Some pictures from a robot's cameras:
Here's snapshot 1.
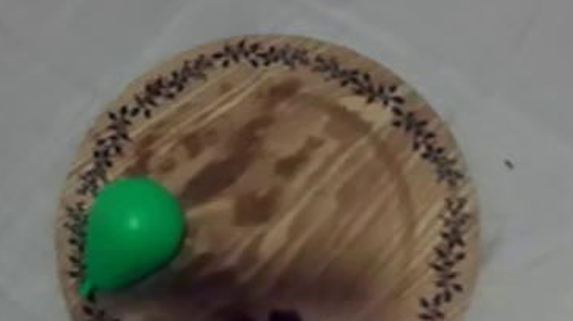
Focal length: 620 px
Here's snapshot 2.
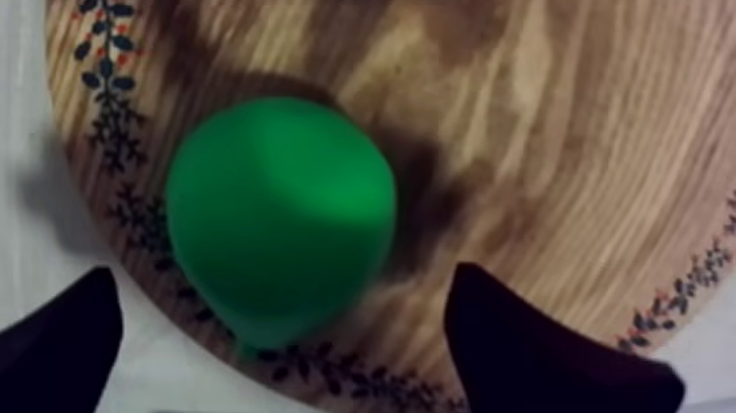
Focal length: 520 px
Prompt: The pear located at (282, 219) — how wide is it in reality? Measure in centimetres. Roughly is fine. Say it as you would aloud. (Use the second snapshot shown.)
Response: Six centimetres

